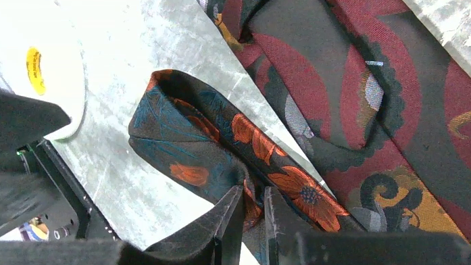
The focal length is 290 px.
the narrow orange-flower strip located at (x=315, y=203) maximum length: 3 centimeters
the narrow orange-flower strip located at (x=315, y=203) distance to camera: 14 centimeters
